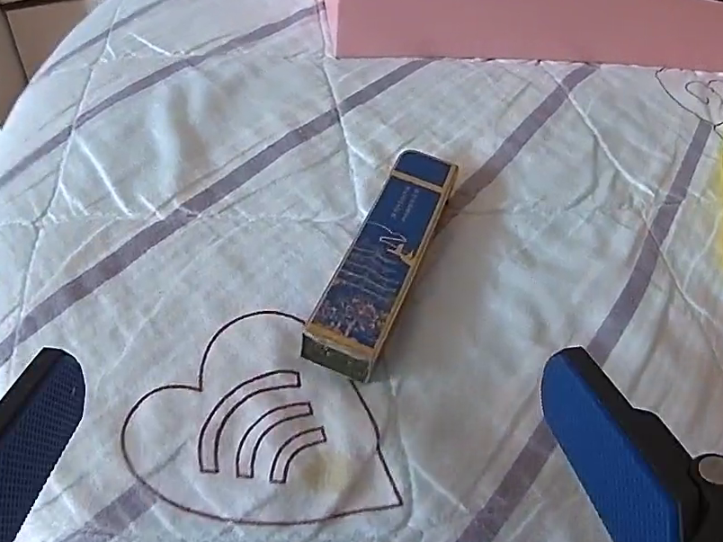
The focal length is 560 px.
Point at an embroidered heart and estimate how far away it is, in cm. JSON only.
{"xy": [273, 439], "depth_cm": 12.8}
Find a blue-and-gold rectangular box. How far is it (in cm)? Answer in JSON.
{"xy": [348, 329], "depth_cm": 13.7}
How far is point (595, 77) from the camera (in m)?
0.24
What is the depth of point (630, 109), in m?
0.23
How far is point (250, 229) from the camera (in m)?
0.17
